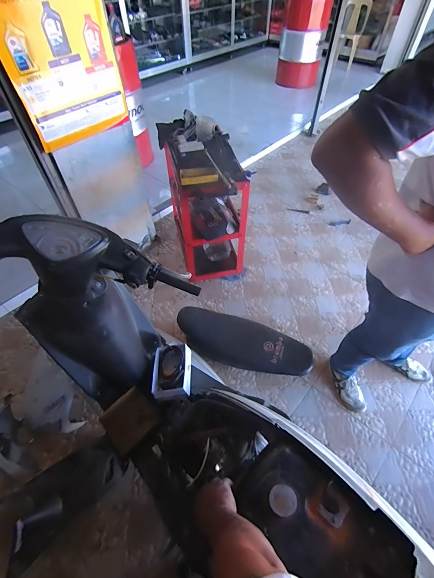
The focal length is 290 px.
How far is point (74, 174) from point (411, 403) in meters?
2.071

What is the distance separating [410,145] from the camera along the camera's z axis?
0.445 metres

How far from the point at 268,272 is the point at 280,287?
0.493 feet

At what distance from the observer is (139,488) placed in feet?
4.093

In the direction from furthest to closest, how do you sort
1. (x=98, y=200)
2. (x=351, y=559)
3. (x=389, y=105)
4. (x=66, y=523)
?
(x=98, y=200) → (x=66, y=523) → (x=351, y=559) → (x=389, y=105)

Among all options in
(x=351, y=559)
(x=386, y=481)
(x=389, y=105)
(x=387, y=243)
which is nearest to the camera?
(x=389, y=105)

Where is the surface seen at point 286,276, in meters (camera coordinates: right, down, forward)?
(0.476, -0.083, 2.010)

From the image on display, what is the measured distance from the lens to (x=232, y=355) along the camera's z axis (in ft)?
5.040

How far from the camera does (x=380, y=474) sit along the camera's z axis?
51.51 inches

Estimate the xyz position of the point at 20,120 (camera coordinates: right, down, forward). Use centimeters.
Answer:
(-78.1, -67.1, 115.8)

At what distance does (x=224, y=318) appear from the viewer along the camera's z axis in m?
1.543

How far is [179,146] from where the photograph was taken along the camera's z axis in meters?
1.459

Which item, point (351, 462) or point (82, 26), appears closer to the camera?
point (82, 26)

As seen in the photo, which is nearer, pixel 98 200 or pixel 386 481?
pixel 386 481

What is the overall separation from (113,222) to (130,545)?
1.579 m

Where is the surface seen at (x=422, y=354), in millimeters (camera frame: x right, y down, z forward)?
(1174, 371, 1663)

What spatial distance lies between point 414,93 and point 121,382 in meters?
1.227

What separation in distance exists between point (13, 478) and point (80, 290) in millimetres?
1026

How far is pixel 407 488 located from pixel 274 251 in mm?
1521

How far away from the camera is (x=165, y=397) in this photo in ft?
3.875

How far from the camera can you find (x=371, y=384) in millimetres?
1550

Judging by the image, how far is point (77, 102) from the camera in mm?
1297

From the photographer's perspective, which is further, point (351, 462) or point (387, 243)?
point (351, 462)
